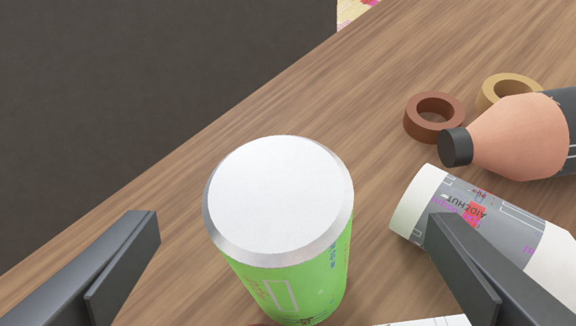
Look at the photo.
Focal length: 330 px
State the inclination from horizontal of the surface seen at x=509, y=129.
35°
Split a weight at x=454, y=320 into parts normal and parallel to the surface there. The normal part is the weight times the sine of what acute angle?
90°
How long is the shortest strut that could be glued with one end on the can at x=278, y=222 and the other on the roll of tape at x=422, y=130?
12.8 cm
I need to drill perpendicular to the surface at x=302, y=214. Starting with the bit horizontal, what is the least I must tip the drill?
90°
